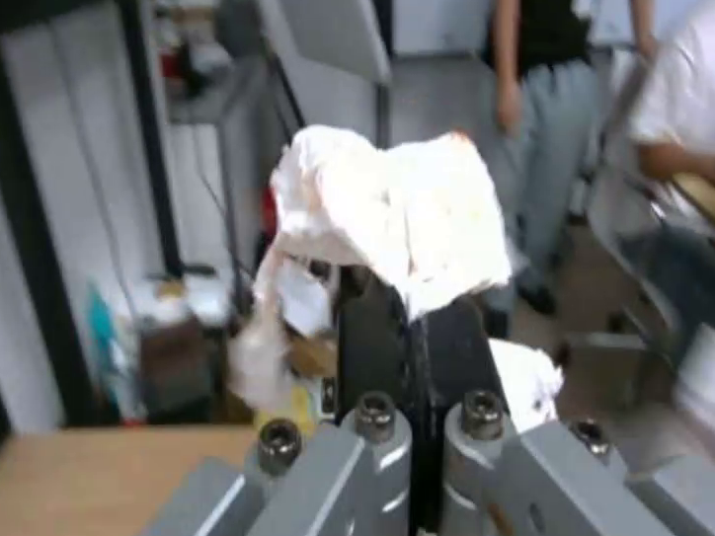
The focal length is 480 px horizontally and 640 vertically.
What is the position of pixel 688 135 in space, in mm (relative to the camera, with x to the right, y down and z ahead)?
(1039, -311, 1506)

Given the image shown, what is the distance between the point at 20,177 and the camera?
0.687 meters

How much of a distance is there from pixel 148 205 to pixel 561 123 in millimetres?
1506

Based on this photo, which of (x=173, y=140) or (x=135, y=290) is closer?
(x=135, y=290)

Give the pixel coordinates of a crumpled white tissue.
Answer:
(389,216)

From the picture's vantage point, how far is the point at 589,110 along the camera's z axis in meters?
1.879

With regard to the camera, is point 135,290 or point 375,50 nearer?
point 135,290

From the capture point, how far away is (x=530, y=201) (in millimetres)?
2041

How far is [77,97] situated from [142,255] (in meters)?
0.372

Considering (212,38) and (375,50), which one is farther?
(212,38)

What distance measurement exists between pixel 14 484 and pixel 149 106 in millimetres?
759

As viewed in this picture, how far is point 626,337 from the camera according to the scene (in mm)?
2179

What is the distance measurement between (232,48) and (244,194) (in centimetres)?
53.8

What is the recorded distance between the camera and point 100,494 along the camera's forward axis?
59.3 centimetres

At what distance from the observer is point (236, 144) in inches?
74.15

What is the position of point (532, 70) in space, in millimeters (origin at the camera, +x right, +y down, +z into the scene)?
(659, -556, 1819)

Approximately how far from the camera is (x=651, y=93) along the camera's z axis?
152.1cm

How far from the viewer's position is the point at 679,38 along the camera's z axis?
147.3 centimetres
